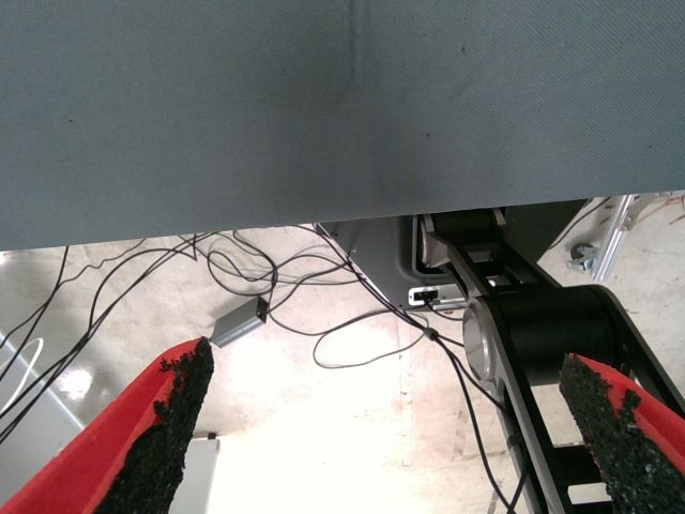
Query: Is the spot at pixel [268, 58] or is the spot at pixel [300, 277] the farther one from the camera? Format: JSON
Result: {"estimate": "spot at pixel [300, 277]"}
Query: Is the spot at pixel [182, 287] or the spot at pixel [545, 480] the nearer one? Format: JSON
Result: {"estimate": "spot at pixel [545, 480]"}
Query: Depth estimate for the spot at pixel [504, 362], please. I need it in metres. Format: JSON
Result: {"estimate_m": 0.46}
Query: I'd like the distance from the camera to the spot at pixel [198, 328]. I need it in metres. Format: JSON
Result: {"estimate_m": 1.47}
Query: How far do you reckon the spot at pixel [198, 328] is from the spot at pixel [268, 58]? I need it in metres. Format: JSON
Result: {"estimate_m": 1.43}
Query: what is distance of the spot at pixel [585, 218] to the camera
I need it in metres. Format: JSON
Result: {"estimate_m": 1.24}
